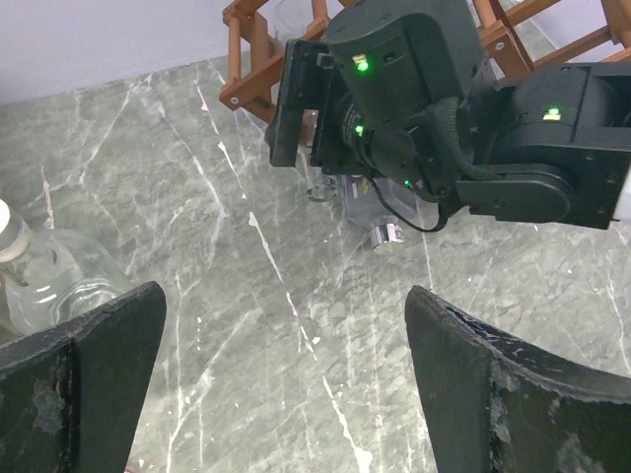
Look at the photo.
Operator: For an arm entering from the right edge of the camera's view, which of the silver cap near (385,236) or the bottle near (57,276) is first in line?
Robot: the silver cap
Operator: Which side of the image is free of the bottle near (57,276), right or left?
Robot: right
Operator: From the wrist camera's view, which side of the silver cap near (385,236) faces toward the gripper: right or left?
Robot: left
